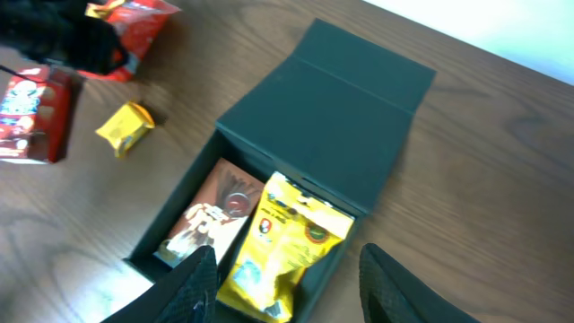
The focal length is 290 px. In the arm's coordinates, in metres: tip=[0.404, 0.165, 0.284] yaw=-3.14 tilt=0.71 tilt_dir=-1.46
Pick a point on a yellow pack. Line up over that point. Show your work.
Yellow pack: at (298, 228)
Spot straight below the gripper: (304, 251)
Offset right in the image ≈ -0.007 m
Offset up in the image ≈ 0.024 m
Image right, in the arm's axes = (cos(yaw), sin(yaw)) = (cos(-3.14), sin(-3.14)) = (-1.000, -0.002)
Image up, in the arm's axes = (-sin(yaw), cos(yaw)) = (0.002, -1.000)
Move = offset right × image right + offset up × image up = -0.007 × (-1.000, -0.002) + 0.024 × (0.002, -1.000) = (0.007, -0.024) m
Target = tip + move = (0.404, 0.165) + (0.007, -0.024) = (0.411, 0.141) m
Length of the move = √(0.007² + (-0.024)²) = 0.025 m
Lined up before the move (within 0.02 m)? 0.025 ≥ 0.02, so no
